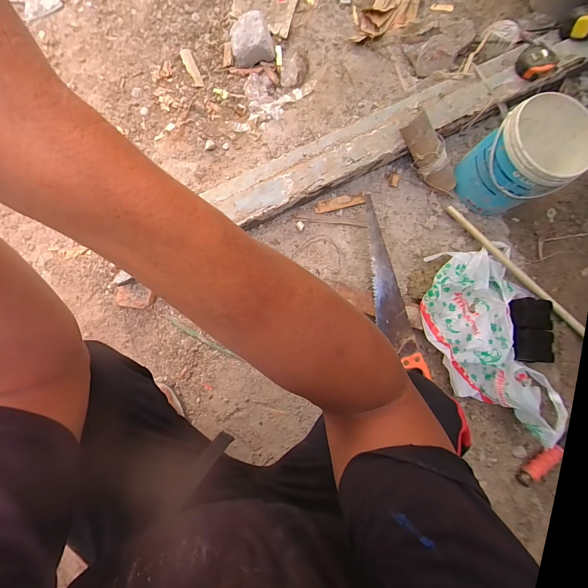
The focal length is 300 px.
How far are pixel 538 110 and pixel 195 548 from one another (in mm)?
941

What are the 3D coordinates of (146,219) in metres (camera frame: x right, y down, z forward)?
(-0.051, -0.026, 0.105)

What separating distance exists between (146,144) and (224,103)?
0.227 metres

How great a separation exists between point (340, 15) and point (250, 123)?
38.5 centimetres

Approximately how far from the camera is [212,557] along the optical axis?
0.236 metres

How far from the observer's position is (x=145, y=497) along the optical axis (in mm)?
318

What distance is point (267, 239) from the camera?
27.36 inches

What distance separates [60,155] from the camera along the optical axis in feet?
0.278

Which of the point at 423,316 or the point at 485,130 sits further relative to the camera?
the point at 485,130

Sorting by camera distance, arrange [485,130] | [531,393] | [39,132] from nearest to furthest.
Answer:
[39,132]
[531,393]
[485,130]

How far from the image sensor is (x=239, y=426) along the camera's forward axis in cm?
65.8

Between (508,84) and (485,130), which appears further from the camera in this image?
(485,130)

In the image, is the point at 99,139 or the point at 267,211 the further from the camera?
the point at 267,211

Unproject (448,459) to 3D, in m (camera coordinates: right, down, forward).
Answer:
(0.097, 0.105, 0.192)

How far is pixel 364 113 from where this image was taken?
75.7 cm

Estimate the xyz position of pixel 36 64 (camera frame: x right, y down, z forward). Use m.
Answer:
(-0.070, -0.062, 0.082)

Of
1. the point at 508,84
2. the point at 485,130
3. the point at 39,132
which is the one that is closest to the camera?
the point at 39,132

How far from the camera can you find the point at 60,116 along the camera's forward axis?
8.4 cm

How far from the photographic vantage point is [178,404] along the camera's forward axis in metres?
0.659

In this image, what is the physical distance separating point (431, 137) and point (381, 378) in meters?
0.644

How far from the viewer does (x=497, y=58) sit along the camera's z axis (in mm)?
731

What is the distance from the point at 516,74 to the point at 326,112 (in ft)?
1.450

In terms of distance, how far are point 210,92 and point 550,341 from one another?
3.160 feet
